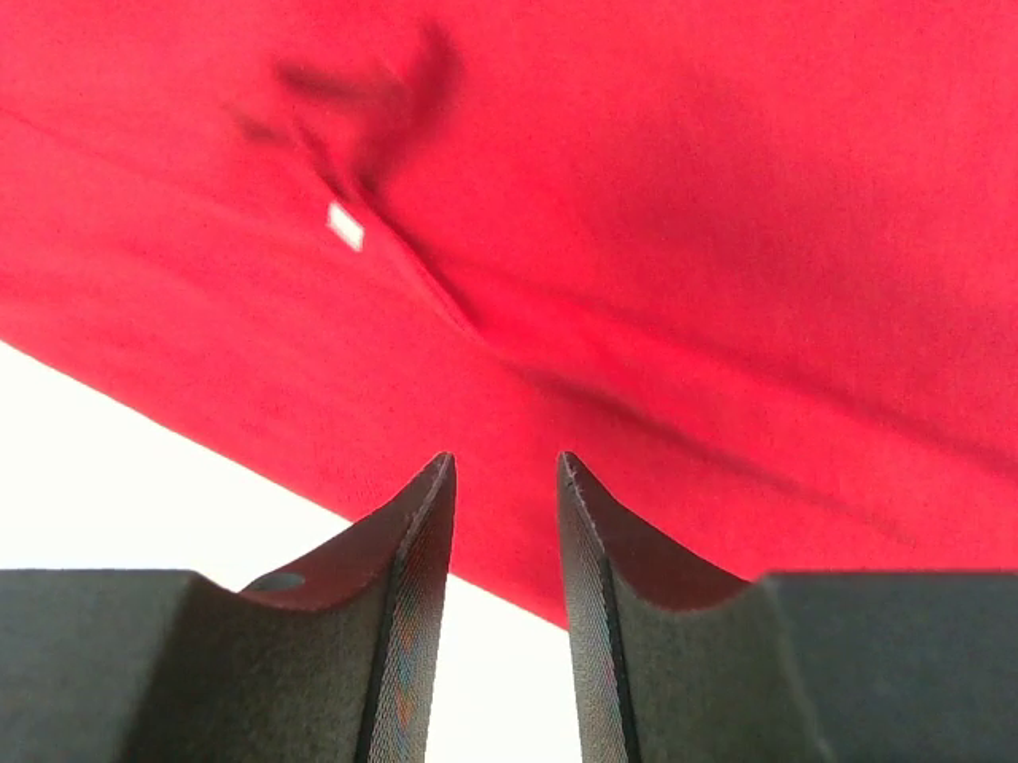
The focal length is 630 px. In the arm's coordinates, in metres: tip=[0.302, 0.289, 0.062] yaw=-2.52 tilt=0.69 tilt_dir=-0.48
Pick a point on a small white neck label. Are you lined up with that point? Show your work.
Small white neck label: pixel (341, 223)
Going straight down, the gripper lands at: (561, 412)
Offset right in the picture: about -0.075 m
Offset up in the picture: about 0.056 m
Picture right, in the arm's axes = (cos(yaw), sin(yaw)) = (cos(-2.52), sin(-2.52)) = (-0.813, -0.582)
Picture up, in the arm's axes = (-sin(yaw), cos(yaw)) = (0.582, -0.813)
Move = offset right * picture right + offset up * picture up = -0.075 * (-0.813, -0.582) + 0.056 * (0.582, -0.813) = (0.094, -0.002) m
New position = tip + move = (0.302, 0.289) + (0.094, -0.002) = (0.396, 0.287) m
Length of the move = sqrt(0.094^2 + (-0.002)^2) = 0.094 m
Lined up (within 0.02 m)? 0.094 >= 0.02, so no
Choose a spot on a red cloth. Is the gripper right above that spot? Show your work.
Red cloth: pixel (691, 245)
Going straight down, the gripper lands at: (561, 412)
Offset right in the picture: about 0.035 m
Offset up in the picture: about 0.050 m
Picture right, in the arm's axes = (cos(yaw), sin(yaw)) = (cos(-2.52), sin(-2.52)) = (-0.813, -0.582)
Picture up, in the arm's axes = (-sin(yaw), cos(yaw)) = (0.582, -0.813)
Move = offset right * picture right + offset up * picture up = 0.035 * (-0.813, -0.582) + 0.050 * (0.582, -0.813) = (0.001, -0.061) m
New position = tip + move = (0.302, 0.289) + (0.001, -0.061) = (0.303, 0.228) m
Length of the move = sqrt(0.001^2 + (-0.061)^2) = 0.061 m
Lined up (within 0.02 m)? 0.061 >= 0.02, so no
